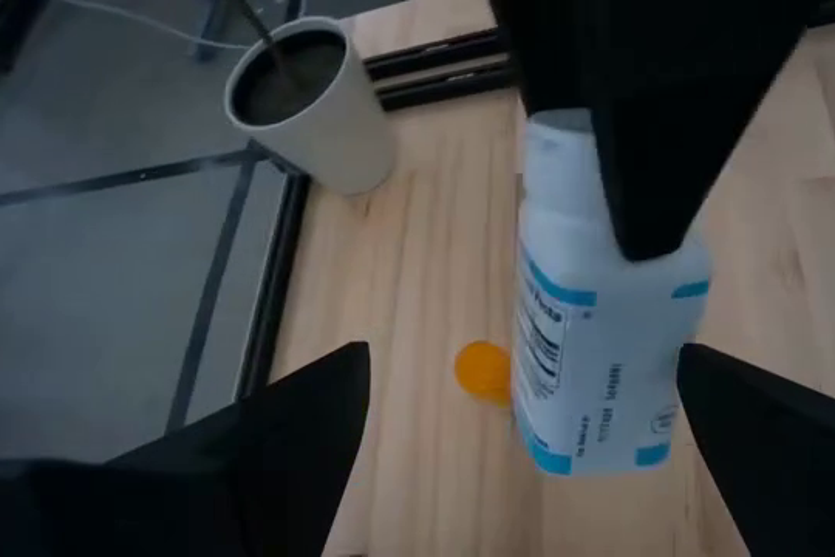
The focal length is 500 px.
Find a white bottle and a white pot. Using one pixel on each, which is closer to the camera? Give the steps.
White bottle: pixel (611, 310), depth ≈ 10.7 cm
White pot: pixel (333, 140), depth ≈ 47.1 cm
Comparison: 10.7 < 47.1
Closer to the camera: white bottle
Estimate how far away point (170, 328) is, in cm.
174.5
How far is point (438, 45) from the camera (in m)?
0.59
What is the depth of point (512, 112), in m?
0.54
